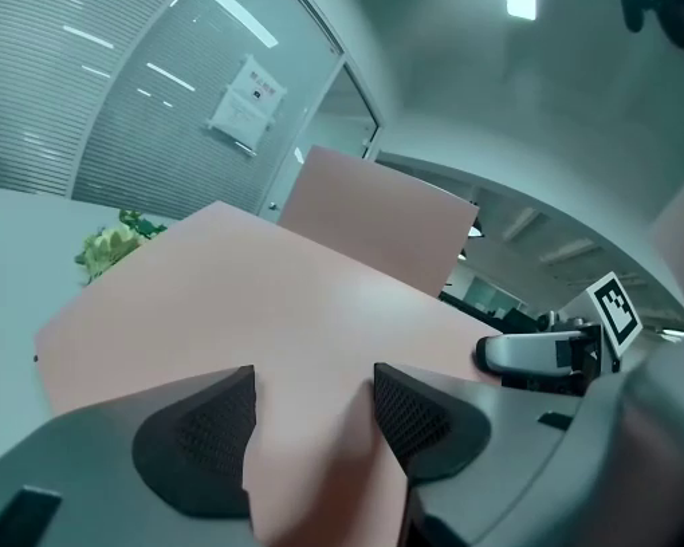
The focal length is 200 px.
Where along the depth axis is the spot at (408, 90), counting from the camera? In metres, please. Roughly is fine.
The depth is 2.0 m.
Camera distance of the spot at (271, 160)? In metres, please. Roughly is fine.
1.2 m.
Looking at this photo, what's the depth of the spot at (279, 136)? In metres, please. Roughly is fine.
Approximately 1.2 m.
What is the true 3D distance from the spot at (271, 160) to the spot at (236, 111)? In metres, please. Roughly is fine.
approx 0.4 m
